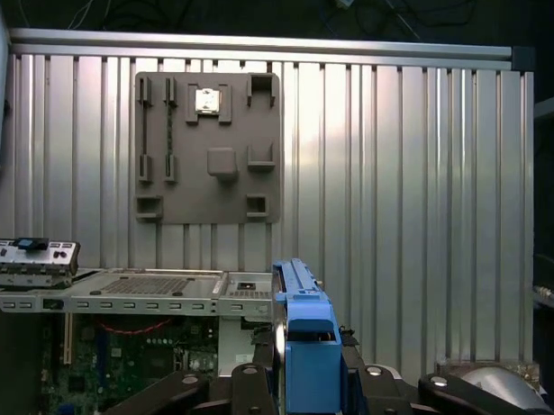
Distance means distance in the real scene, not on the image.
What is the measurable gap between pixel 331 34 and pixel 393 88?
0.95 m

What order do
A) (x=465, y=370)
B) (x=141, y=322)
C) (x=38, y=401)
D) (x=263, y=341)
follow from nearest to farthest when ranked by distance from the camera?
(x=263, y=341), (x=141, y=322), (x=38, y=401), (x=465, y=370)

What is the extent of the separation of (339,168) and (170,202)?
0.821 ft

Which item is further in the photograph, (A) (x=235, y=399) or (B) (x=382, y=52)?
(B) (x=382, y=52)

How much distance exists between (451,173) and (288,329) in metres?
0.50

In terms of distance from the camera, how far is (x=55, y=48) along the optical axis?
0.51 meters

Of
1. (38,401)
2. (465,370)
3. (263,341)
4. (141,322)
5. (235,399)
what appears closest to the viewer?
(235,399)

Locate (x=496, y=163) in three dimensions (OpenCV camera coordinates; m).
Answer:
(0.341, -0.068, 0.550)

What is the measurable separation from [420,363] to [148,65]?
59.9cm

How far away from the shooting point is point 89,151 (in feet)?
1.67

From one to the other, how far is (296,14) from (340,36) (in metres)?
0.18

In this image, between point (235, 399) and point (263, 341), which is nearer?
point (235, 399)

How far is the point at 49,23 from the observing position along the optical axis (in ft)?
4.28

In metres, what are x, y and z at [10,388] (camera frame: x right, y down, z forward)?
(-0.310, 0.210, 0.405)

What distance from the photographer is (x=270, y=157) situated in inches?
20.01

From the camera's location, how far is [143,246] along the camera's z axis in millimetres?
510

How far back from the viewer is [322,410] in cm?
12.7

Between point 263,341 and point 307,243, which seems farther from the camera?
point 307,243

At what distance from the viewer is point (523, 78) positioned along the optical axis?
0.56 metres

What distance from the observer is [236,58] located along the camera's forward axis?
52.5cm

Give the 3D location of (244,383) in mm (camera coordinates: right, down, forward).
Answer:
(-9, 52, 103)

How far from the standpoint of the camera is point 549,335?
1370 mm

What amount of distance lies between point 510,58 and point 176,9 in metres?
1.18
